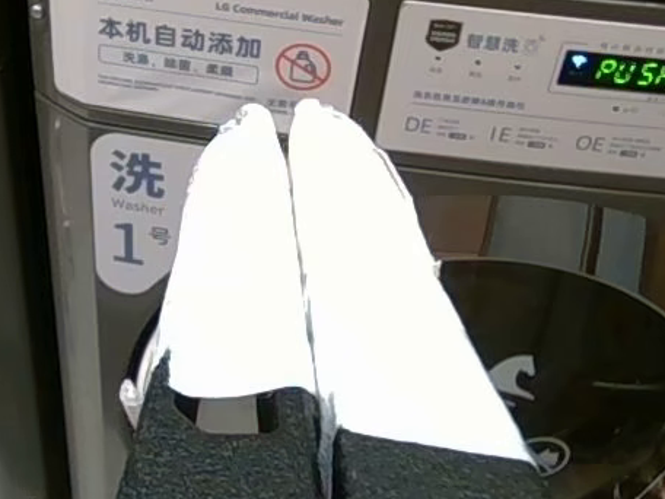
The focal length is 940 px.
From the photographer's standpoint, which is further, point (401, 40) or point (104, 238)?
point (104, 238)

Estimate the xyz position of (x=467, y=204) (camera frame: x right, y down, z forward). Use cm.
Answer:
(8.8, -3.1, 65.7)

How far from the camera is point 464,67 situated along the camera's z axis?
571mm

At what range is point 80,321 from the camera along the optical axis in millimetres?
776

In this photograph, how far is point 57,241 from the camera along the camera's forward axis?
0.728 metres

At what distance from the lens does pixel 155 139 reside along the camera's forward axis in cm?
62.5

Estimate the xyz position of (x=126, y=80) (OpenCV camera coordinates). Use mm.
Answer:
(-133, -109, 595)

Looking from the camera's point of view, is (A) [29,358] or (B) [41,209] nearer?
(B) [41,209]

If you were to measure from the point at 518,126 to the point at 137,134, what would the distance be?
24.5 centimetres

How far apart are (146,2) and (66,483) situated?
2.173ft

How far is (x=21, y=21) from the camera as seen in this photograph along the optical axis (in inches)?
25.34

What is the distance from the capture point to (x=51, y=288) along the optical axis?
0.840m

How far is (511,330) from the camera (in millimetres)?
763

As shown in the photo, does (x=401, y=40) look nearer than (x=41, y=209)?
Yes

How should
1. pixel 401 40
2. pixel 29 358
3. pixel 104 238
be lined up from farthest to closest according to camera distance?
pixel 29 358
pixel 104 238
pixel 401 40

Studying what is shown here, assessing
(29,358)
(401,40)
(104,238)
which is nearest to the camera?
(401,40)

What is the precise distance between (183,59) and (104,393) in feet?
1.204

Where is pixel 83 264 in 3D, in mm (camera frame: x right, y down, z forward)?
(-195, 11, 727)

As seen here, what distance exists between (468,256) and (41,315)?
39.7cm

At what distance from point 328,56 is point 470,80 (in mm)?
85

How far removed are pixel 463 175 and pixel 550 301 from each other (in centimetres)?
16.1

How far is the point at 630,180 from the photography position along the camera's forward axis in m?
0.629

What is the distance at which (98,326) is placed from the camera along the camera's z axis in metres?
0.769
